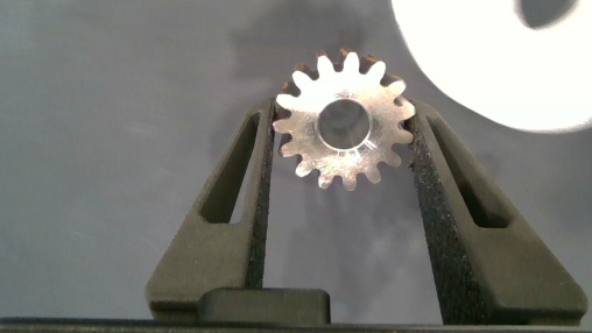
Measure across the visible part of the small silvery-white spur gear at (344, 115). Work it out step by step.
True span ≈ 3.7 cm
Opposite edges: (339, 176), (350, 52)
Span in the image = √((350 - 339)² + (176 - 52)²) = 124 px
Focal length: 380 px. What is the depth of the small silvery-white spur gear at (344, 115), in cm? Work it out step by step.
Distance = focal length · true span / span in the image = 380 · 3.7 / 124 = 11.3 cm
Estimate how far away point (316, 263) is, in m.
0.208
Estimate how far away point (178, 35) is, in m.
0.174
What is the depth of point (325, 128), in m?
0.117
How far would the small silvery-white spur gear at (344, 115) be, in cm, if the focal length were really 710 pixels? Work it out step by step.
Distance = focal length · true span / span in the image = 710 · 3.7 / 124 = 21.2 cm
